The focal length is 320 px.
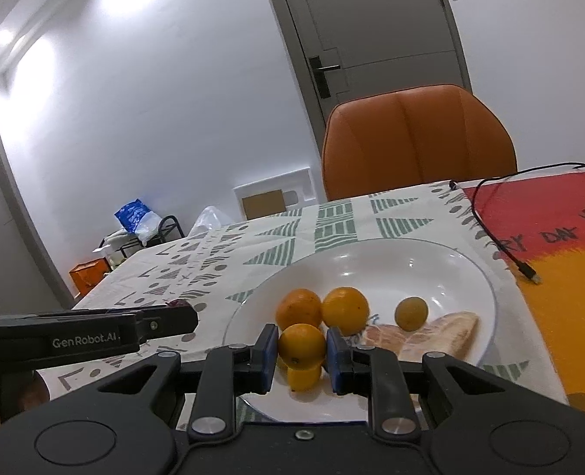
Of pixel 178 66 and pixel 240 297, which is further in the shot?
pixel 178 66

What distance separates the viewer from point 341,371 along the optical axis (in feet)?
0.295

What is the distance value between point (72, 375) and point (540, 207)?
65.3 centimetres

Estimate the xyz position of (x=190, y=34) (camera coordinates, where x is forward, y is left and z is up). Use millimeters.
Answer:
(1526, 590, 1166)

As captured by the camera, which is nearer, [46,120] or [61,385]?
[61,385]

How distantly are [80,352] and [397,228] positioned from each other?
36.9 cm

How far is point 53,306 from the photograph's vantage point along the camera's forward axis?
230.2 cm

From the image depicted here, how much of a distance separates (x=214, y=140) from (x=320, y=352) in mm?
1843

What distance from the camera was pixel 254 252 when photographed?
0.467 metres

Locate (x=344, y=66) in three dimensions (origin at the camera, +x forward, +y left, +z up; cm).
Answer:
(149.1, -26.1, 88.6)

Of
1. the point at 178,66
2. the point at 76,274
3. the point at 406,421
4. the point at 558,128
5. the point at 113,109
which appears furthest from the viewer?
the point at 76,274

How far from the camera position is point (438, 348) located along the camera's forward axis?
17.5 cm

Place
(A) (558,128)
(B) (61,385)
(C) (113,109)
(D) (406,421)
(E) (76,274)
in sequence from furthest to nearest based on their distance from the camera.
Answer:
(E) (76,274)
(C) (113,109)
(A) (558,128)
(B) (61,385)
(D) (406,421)

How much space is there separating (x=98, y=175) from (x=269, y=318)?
2289 mm

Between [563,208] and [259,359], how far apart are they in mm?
441

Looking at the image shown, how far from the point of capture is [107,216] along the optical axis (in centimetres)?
215.1

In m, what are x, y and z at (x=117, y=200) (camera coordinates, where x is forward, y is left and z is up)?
(2.079, 1.255, 0.276)

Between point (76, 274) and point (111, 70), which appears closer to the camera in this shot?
point (111, 70)

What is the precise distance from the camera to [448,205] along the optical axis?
40.6 cm

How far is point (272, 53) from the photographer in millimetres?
1523

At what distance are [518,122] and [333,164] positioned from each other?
92.5 cm

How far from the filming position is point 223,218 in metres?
1.841

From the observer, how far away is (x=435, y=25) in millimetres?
1292
